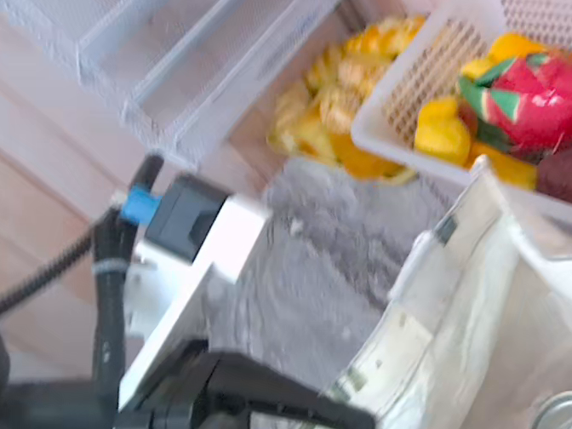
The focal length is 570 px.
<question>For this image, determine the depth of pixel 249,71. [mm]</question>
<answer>719 mm</answer>
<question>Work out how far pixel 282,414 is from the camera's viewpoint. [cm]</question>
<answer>28.5 cm</answer>
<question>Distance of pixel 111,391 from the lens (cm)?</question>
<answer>27.5 cm</answer>
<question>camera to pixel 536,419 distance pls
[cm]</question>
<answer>32.8 cm</answer>
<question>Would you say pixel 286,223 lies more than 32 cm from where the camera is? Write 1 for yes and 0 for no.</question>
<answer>1</answer>
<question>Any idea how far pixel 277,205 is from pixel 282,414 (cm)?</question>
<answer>52.2 cm</answer>
